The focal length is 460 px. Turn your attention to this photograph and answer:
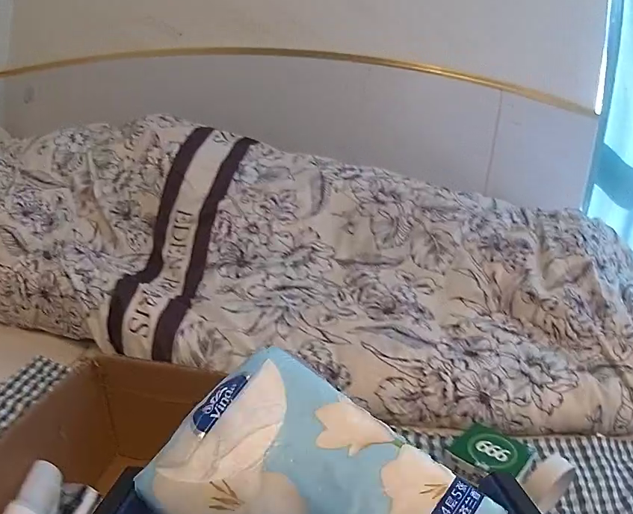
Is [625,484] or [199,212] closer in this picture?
[625,484]

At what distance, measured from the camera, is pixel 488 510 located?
8.3 centimetres

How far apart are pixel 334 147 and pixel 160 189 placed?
609mm

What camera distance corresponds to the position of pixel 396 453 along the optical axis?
92 mm

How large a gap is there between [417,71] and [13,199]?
1.094 m

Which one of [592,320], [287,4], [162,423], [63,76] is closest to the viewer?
[162,423]

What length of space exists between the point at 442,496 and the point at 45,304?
2.562 feet

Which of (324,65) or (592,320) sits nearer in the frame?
(592,320)

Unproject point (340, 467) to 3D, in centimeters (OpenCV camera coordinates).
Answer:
(0.5, 4.4, 8.9)

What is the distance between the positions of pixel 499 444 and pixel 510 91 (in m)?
1.115

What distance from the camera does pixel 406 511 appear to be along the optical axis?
0.082m

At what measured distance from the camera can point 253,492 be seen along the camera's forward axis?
0.086m

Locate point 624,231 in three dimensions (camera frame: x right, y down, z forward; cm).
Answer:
(107.4, -14.5, 136.5)

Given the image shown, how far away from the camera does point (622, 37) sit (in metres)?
1.153

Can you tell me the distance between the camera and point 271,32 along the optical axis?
1.286m

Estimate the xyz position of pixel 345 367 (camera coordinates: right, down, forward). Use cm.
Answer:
(4.1, 15.4, 62.7)

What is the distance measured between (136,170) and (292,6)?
0.740 metres

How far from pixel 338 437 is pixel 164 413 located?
426 millimetres

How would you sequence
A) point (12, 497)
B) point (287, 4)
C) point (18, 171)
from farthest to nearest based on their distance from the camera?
point (287, 4) > point (18, 171) > point (12, 497)

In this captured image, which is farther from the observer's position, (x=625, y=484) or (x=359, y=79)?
(x=359, y=79)

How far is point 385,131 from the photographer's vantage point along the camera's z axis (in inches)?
52.01

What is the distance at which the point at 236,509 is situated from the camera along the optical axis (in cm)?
8.4

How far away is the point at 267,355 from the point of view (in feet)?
0.356
